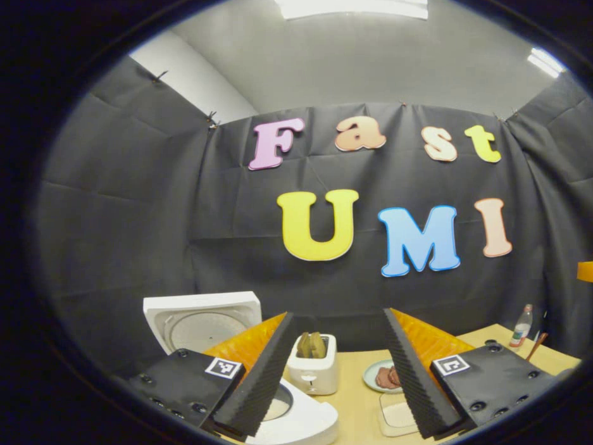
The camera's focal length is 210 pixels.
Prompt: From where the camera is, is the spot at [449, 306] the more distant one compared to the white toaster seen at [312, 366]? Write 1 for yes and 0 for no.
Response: 1

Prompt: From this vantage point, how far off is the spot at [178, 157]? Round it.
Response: 93 cm

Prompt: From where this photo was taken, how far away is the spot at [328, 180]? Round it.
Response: 89 cm

